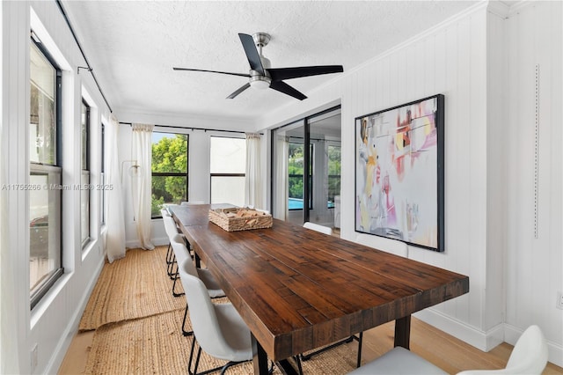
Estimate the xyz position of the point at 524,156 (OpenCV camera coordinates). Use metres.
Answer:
(1.77, -0.23, 2.03)

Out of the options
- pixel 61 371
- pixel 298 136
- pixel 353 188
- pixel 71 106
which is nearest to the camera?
pixel 61 371

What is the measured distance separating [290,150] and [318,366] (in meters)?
3.87

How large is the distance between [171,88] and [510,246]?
4.11 m

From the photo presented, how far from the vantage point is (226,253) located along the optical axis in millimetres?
1462

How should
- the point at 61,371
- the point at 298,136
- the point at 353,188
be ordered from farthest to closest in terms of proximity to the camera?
the point at 298,136 → the point at 353,188 → the point at 61,371

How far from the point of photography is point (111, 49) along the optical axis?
269 centimetres

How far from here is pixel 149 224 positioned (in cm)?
501

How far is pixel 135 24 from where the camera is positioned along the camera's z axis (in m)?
2.27

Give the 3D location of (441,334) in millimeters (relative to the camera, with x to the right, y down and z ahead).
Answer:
(1303, 1203, 2277)

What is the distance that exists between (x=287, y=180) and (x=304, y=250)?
3794 mm

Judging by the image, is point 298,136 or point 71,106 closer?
point 71,106

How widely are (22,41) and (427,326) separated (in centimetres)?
332

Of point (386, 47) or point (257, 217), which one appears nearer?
point (257, 217)

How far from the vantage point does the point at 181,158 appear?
18.0ft

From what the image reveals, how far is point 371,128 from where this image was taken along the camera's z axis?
2916mm

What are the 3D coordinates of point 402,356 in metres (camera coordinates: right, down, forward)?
(0.52, 0.73, 1.21)

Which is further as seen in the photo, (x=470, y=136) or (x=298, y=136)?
(x=298, y=136)

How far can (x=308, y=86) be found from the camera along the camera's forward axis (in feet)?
12.6

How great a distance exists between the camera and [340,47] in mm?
2684

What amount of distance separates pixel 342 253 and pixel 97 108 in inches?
135

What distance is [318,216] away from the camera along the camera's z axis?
4.57 meters

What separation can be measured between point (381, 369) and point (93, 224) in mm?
3583
